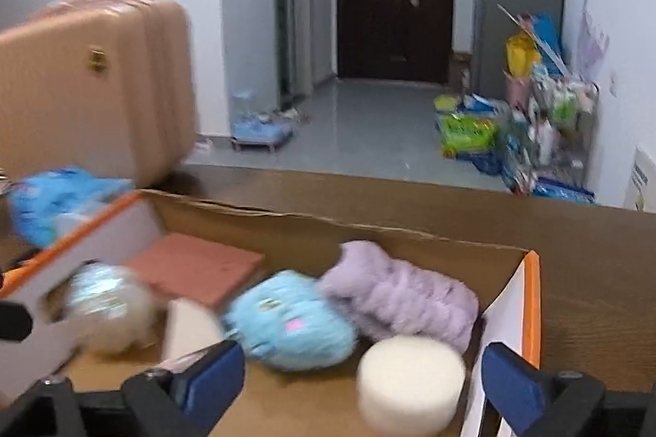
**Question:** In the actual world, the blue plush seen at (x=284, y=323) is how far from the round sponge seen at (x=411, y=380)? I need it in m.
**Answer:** Roughly 0.085 m

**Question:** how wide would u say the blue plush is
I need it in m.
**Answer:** Roughly 0.059 m

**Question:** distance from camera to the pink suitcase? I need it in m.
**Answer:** Roughly 0.443 m

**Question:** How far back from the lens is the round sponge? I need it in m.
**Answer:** Roughly 0.254 m

